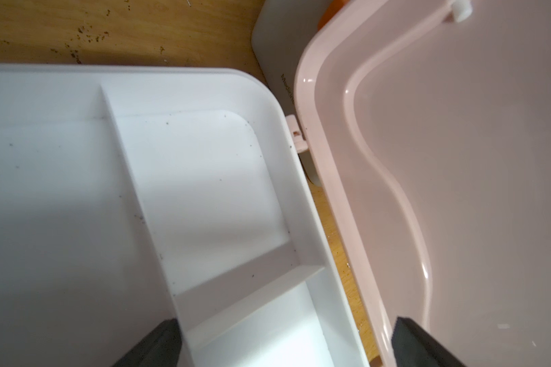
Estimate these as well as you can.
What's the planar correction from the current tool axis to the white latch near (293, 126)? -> right by 0.006 m / up by 0.065 m
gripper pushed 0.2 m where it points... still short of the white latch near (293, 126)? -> no
